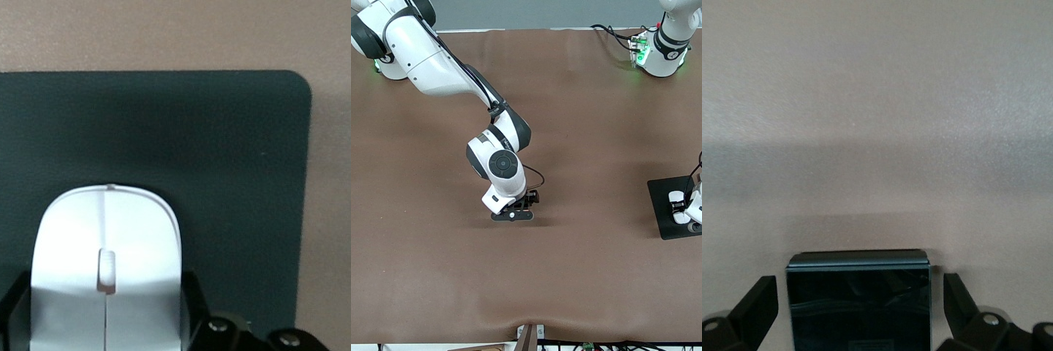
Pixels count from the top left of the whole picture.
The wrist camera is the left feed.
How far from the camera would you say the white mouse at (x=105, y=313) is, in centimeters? approx. 14.0 cm
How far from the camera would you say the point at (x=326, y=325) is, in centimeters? approx. 17.7 cm
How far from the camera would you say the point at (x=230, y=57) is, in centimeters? approx. 14.9 cm
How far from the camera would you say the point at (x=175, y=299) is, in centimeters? approx. 14.4 cm
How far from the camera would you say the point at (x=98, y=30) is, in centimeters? approx. 14.2 cm
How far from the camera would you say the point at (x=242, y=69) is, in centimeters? approx. 15.0 cm
